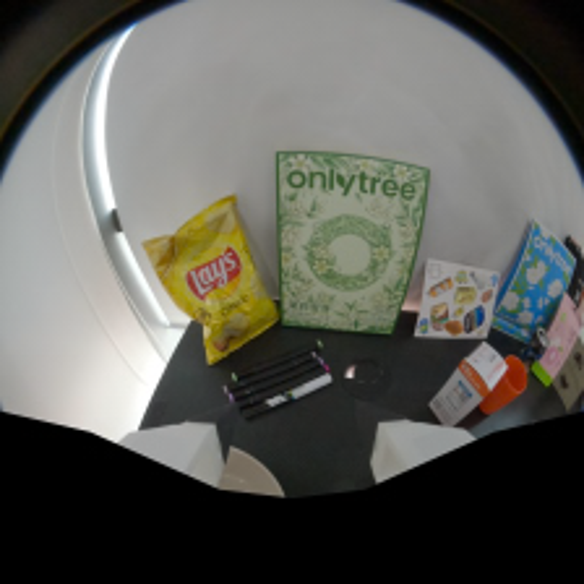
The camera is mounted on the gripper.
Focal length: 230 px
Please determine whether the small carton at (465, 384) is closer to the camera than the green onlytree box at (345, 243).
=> yes
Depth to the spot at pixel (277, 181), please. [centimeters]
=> 27.5 cm or so.
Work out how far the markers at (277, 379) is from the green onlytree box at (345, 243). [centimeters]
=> They're about 22.0 cm apart.
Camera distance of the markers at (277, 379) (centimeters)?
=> 32.3 cm, roughly.
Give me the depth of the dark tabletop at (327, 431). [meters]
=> I'd say 0.266 m.
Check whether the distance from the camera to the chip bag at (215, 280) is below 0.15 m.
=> no
